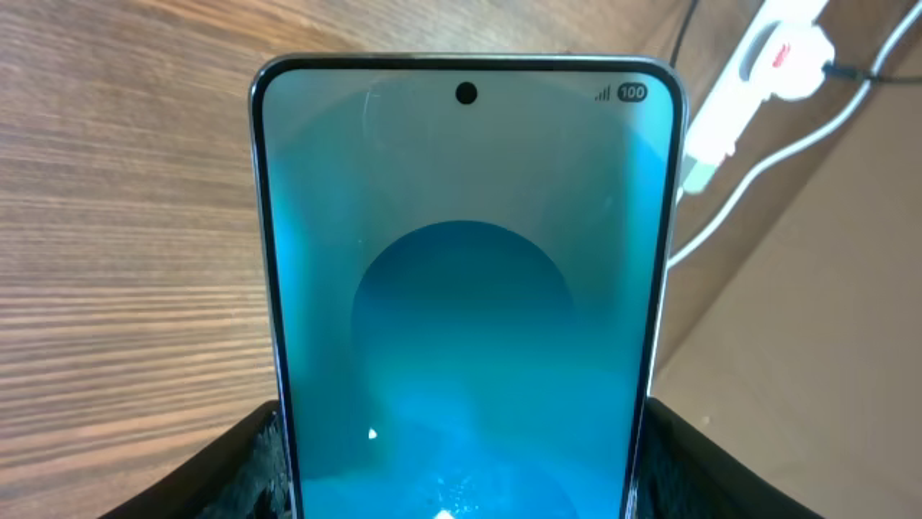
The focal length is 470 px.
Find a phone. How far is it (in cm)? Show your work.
Pixel: (466, 173)
Edges: (268, 286), (663, 286)
Apparent size = 663 − 268 = 395 px
Actual size ≈ 6.9 cm
Depth = focal length × actual size / apparent size = 470 × 6.9 / 395 = 8.2 cm
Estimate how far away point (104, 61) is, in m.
0.166
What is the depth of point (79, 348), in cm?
22.1
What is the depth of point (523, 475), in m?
0.093
